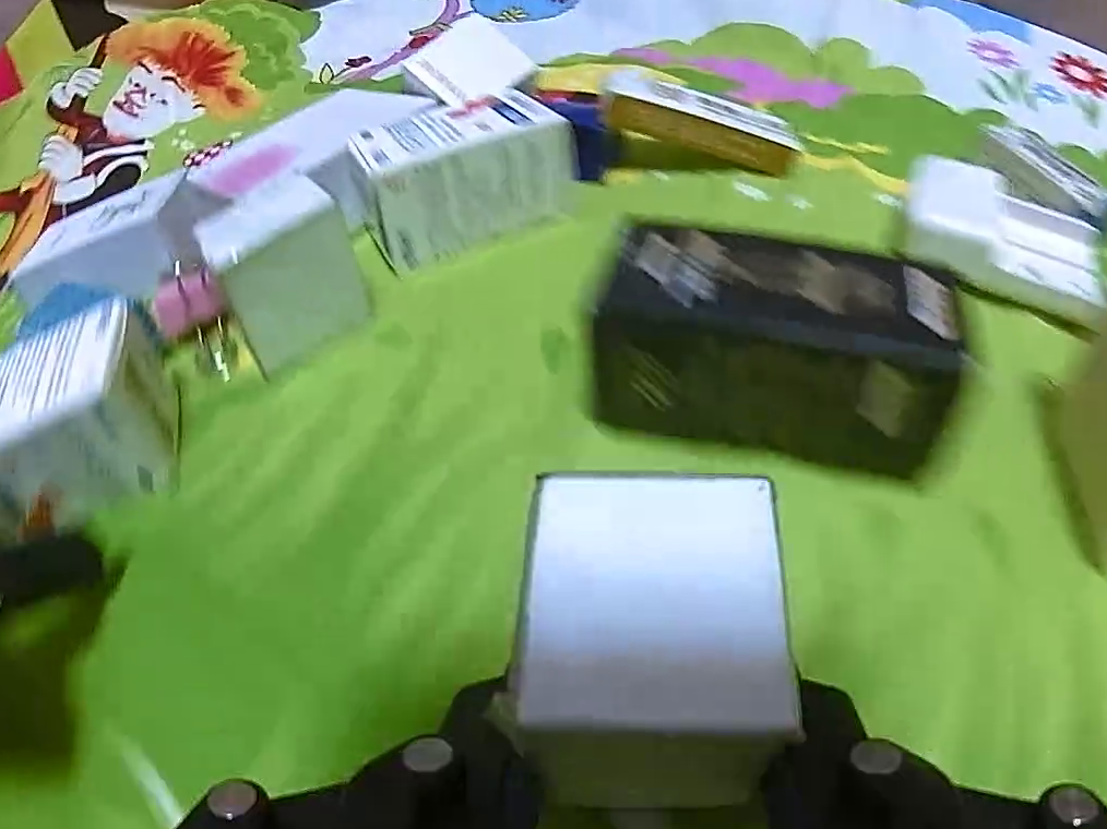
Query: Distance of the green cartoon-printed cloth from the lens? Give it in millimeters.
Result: 133 mm
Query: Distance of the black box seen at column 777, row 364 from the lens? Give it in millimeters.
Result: 135 mm
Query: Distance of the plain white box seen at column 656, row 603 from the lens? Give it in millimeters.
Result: 85 mm
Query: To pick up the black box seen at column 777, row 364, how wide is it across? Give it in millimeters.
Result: 48 mm
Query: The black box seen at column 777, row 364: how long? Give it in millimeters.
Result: 77 mm
